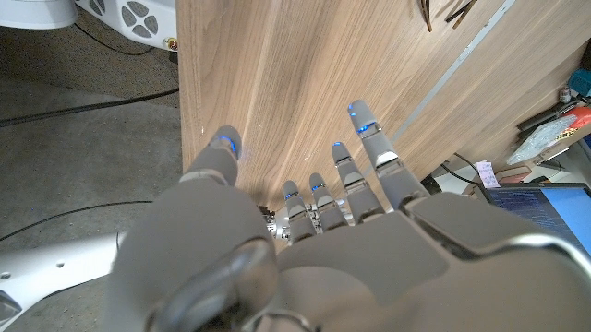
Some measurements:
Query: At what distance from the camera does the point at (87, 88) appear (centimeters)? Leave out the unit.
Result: 107
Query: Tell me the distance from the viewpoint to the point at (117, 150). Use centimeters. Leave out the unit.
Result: 95
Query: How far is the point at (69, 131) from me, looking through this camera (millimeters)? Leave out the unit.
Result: 927
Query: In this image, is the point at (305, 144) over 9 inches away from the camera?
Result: yep
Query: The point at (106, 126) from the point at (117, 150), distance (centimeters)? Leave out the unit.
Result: 16
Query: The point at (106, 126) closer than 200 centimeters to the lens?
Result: yep
